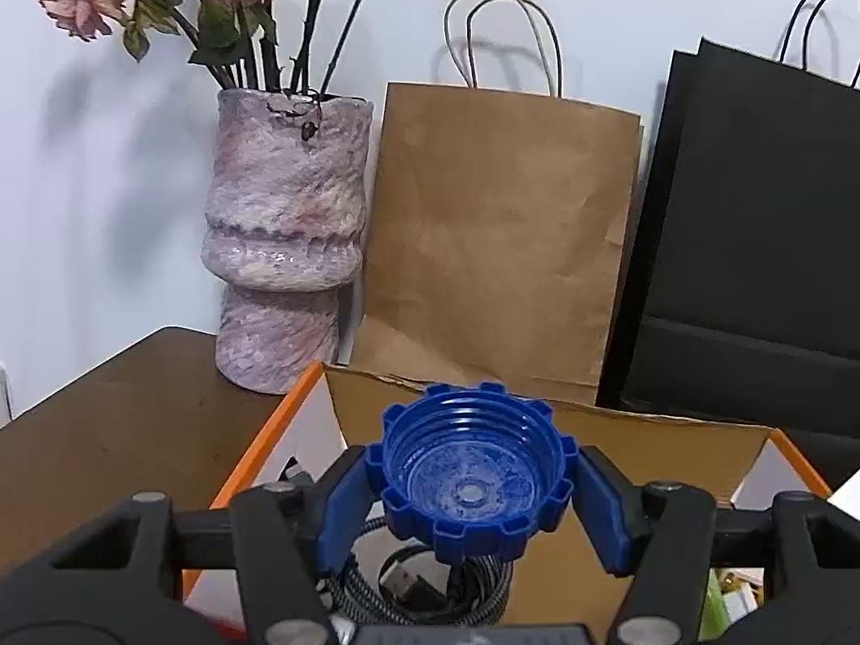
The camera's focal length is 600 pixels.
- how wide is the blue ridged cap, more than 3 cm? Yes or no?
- Yes
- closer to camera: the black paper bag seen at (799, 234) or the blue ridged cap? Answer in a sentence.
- In the depth comparison of the black paper bag seen at (799, 234) and the blue ridged cap, the closer one is the blue ridged cap.
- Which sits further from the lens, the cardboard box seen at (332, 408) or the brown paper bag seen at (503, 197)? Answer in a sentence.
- In this photo, of the brown paper bag seen at (503, 197) and the cardboard box seen at (332, 408), the more distant one is the brown paper bag.
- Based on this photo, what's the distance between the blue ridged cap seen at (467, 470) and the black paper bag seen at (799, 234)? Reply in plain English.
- Straight-line distance, the blue ridged cap seen at (467, 470) to the black paper bag seen at (799, 234): 33.5 cm.
